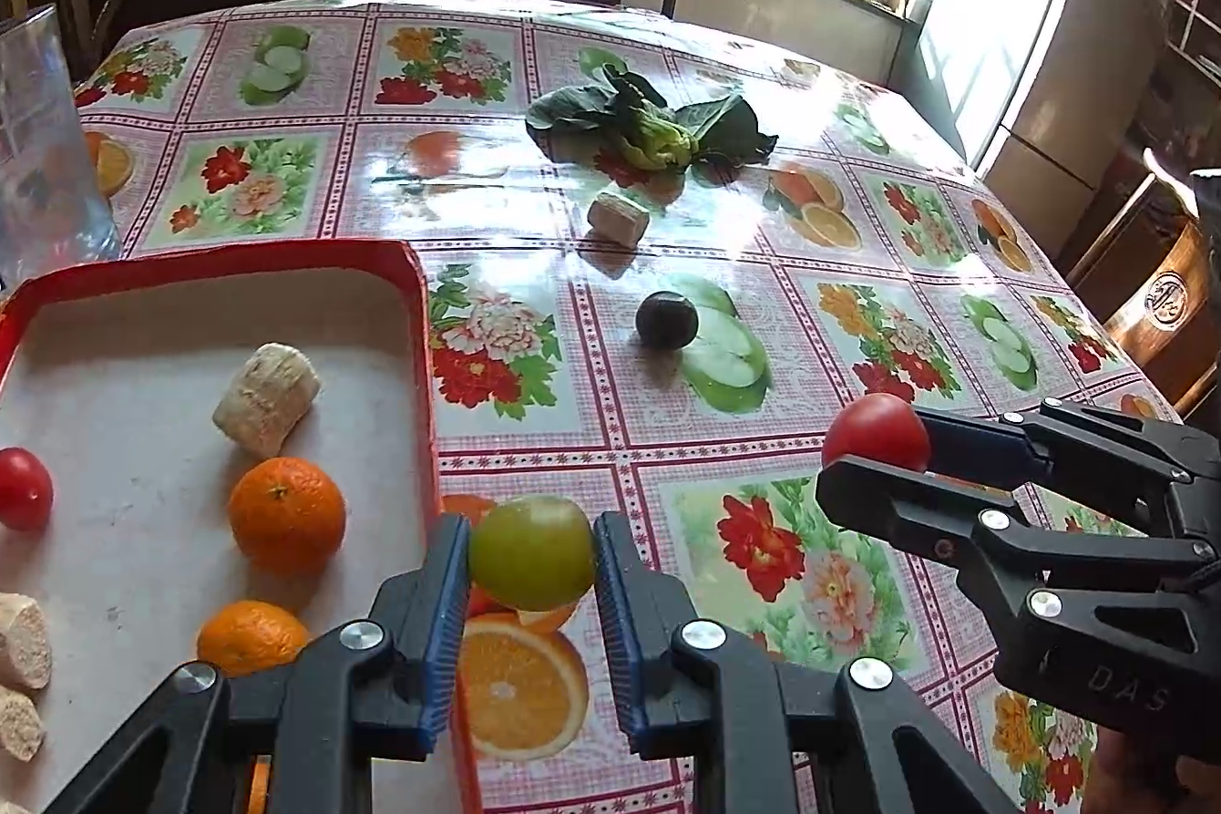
1. The smooth round green fruit @ [530, 552] or the shallow red-rimmed tray @ [412, 296], farther from camera?
The shallow red-rimmed tray
2. How wide do my fingers need to spread to hold the dark round plum @ [666, 318] (metres)?
0.029 m
3. Say which is more distant from the camera: the dark round plum @ [666, 318] or the tabletop @ [831, 296].
The tabletop
